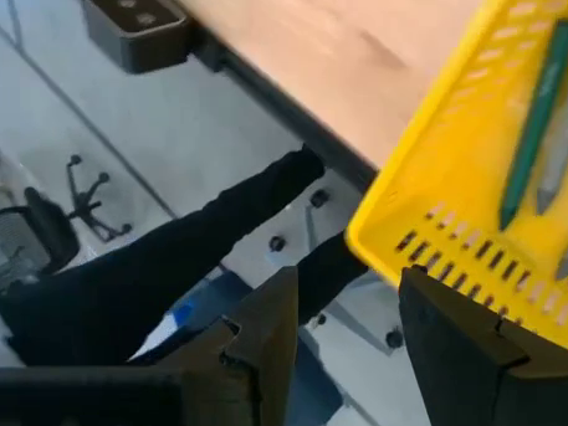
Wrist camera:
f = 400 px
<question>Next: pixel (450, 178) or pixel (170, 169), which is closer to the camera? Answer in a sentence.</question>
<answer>Between pixel (450, 178) and pixel (170, 169), the one that comes first in depth is pixel (450, 178).</answer>
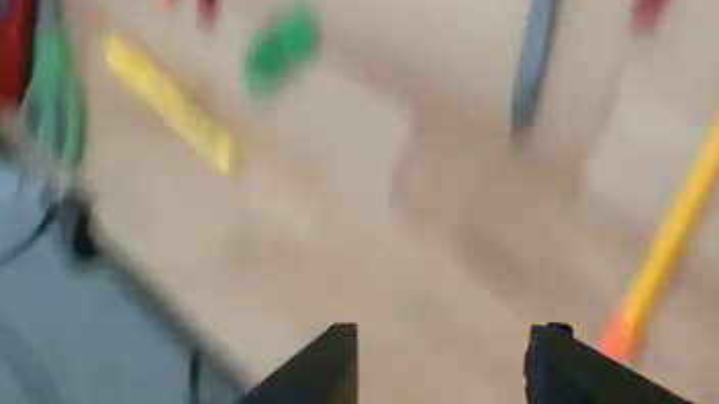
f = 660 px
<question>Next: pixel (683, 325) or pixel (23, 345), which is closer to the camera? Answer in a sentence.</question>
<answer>Between pixel (683, 325) and pixel (23, 345), the one that comes first in depth is pixel (683, 325).</answer>
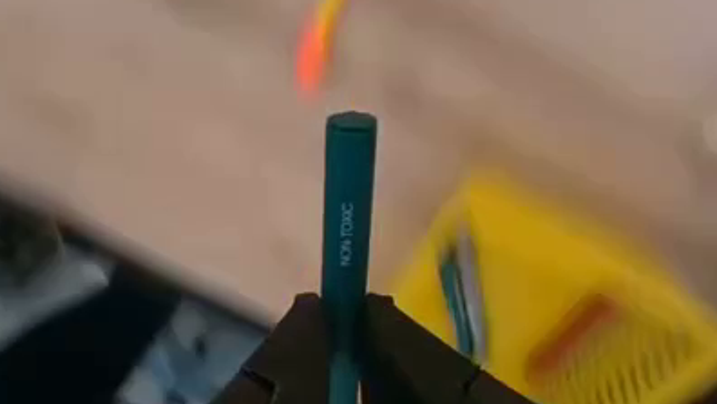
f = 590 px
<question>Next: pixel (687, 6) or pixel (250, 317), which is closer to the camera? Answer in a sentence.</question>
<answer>Between pixel (687, 6) and pixel (250, 317), the one that comes first in depth is pixel (687, 6).</answer>
